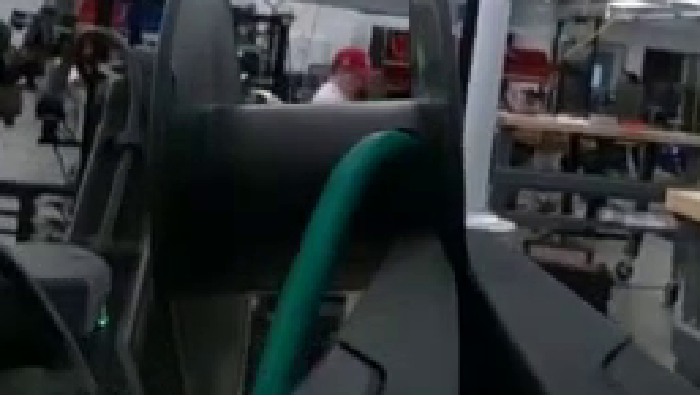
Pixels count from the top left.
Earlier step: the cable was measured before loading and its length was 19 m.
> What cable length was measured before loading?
The cable measured 19 m before loading.
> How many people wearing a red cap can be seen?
There is one person wearing a red cap.
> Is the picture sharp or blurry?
Rather blurry
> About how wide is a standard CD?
About 12 cm
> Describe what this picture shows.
A close view of a black spool with a green cord on it, in a busy workshop with benches and a person in the background.
> Next: depth of the spot at pixel (1, 200) minus depth of the spot at (355, 202). (in mm)
About 2007 millimeters
